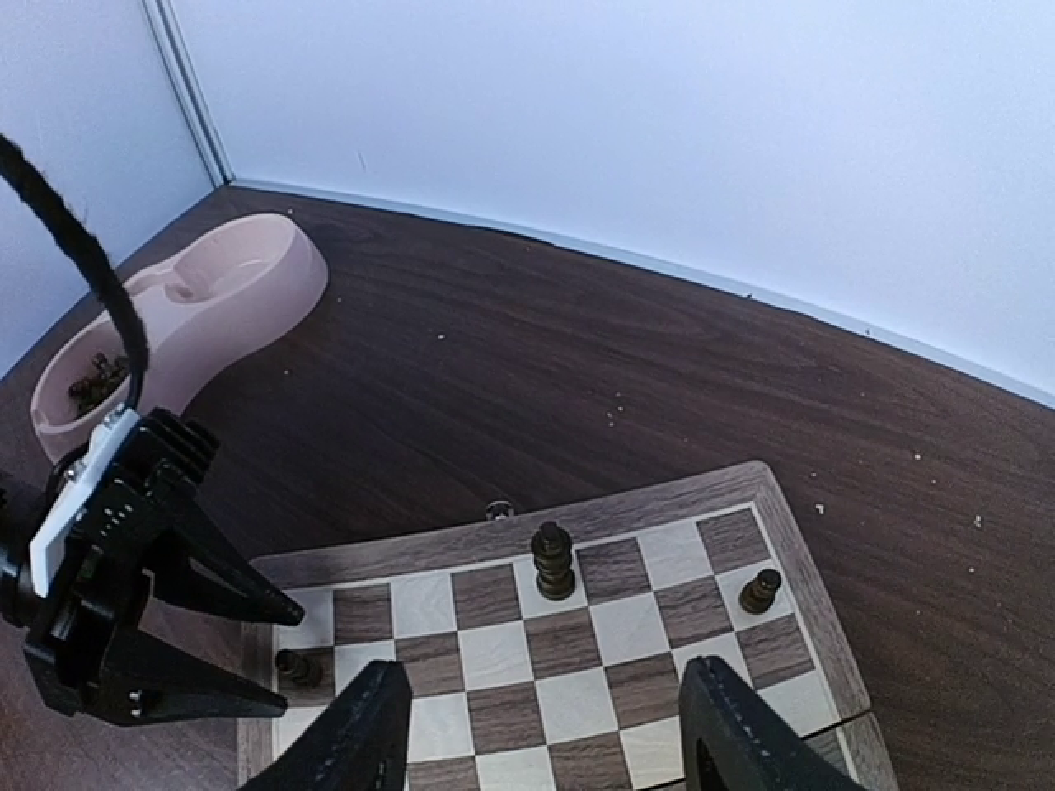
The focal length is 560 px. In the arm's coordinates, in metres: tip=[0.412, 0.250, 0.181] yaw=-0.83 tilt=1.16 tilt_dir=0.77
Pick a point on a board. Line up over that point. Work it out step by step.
Board: at (539, 692)
Spot straight below the gripper: (576, 758)
Offset right in the image: about -0.014 m
Offset up in the image: about 0.031 m
Image right, in the arm's axes = (cos(yaw), sin(yaw)) = (cos(-0.83), sin(-0.83)) = (0.675, -0.738)
Image up, in the arm's axes = (-sin(yaw), cos(yaw)) = (0.738, 0.675)
Move = offset right * image right + offset up * image up = -0.014 * (0.675, -0.738) + 0.031 * (0.738, 0.675) = (0.013, 0.031) m
New position = tip + move = (0.412, 0.250) + (0.013, 0.031) = (0.425, 0.281) m
Length of the move = sqrt(0.013^2 + 0.031^2) = 0.034 m
Already lined up (within 0.02 m)? 0.034 >= 0.02, so no
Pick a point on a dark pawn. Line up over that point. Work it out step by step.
Dark pawn: at (760, 592)
Spot straight below the gripper: (576, 758)
Offset right in the image: about 0.084 m
Offset up in the image: about 0.060 m
Image right, in the arm's axes = (cos(yaw), sin(yaw)) = (cos(-0.83), sin(-0.83)) = (0.675, -0.738)
Image up, in the arm's axes = (-sin(yaw), cos(yaw)) = (0.738, 0.675)
Move = offset right * image right + offset up * image up = 0.084 * (0.675, -0.738) + 0.060 * (0.738, 0.675) = (0.101, -0.021) m
New position = tip + move = (0.412, 0.250) + (0.101, -0.021) = (0.513, 0.229) m
Length of the move = sqrt(0.101^2 + (-0.021)^2) = 0.103 m
Already lined up (within 0.02 m)? 0.103 >= 0.02, so no
